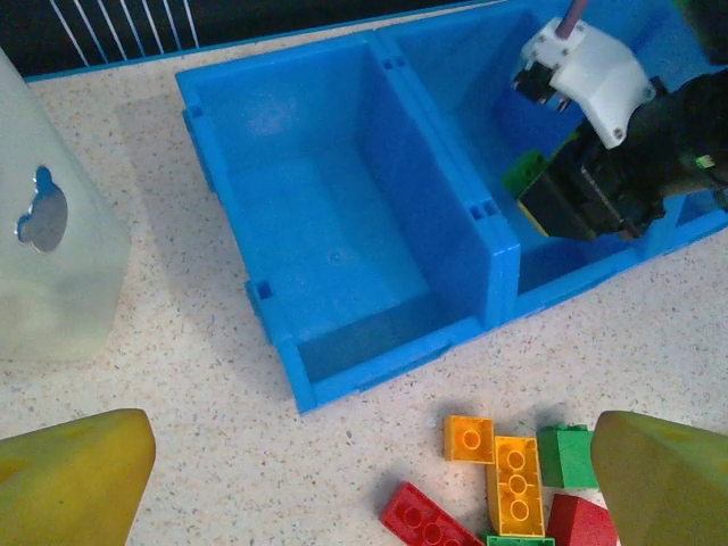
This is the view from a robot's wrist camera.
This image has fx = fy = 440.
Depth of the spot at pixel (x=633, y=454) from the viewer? 7.9 centimetres
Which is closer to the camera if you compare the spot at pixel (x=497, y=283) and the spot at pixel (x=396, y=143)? the spot at pixel (x=497, y=283)
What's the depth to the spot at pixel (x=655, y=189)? 24.9 centimetres
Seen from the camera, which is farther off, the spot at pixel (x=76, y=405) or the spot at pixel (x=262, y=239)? the spot at pixel (x=262, y=239)
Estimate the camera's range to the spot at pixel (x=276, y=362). 34.4 centimetres
